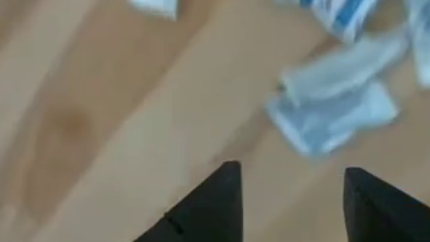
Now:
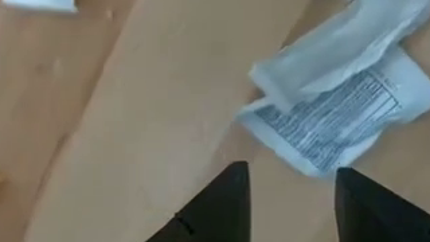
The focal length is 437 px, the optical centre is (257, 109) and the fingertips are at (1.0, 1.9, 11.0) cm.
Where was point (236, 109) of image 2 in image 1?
[264, 98]
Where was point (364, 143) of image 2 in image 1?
[343, 136]
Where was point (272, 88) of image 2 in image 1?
[292, 89]
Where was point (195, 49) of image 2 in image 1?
[245, 54]
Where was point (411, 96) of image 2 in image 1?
[378, 110]
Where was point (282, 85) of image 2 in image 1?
[298, 88]
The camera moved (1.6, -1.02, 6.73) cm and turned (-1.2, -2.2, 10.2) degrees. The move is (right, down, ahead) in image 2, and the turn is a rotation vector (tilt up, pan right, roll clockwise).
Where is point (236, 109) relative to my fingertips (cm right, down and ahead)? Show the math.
Match in image 1: (264, 98)
Lens distortion: small
Corrected for the turn = (264, 98) rotated by (1.2, 2.2, -10.2) degrees = (278, 86)
Disparity in x = 278 − 236 = 42 px
Pixels from centre = 278 − 257 = 21 px
Depth = (focal length × move right − pixels from centre × move ahead) / disparity = (437 × 1.6 − 21 × 6.73) / 42 = (699.2 − 141.33) / 42 = 557.87 / 42 = 13.3 cm
Right of the camera = (x − centre x) × depth / focal length = (236 − 257) × 13.3 / 437 = -0.6 cm
Down from the camera = (y − centre y) × depth / focal length = (109 − 109) × 13.3 / 437 = 0.0 cm
From the fingertips = (right, down, depth) − fingertips = (-0.6, 0.0, 13.3) − (1.0, 1.9, 11.0) = (-1.6, -1.9, 2.3) cm
Would the fingertips close on that exact spot? no
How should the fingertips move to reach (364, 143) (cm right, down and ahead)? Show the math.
Match in image 1: (343, 136)
Lens distortion: small
Corrected for the turn = (343, 136) rotated by (1.2, 2.2, -10.2) degrees = (363, 110)
Disparity in y = 110 − 143 = -33 px
Pixels from centre = 110 − 109 = 1 px
Depth = (focal length × move down − pixels from centre × move ahead) / disparity = (437 × (-1.02) − 1 × 6.73) / (-33) = (-445.74 − 6.73) / (-33) = -452.47 / (-33) = 13.7 cm
Right of the camera = (x − centre x) × depth / focal length = (364 − 257) × 13.7 / 437 = 3.4 cm
Down from the camera = (y − centre y) × depth / focal length = (143 − 109) × 13.7 / 437 = 1.1 cm
From the fingertips = (right, down, depth) − fingertips = (3.4, 1.1, 13.7) − (1.0, 1.9, 11.0) = (2.4, -0.8, 2.7) cm
Would the fingertips close on that exact spot? no
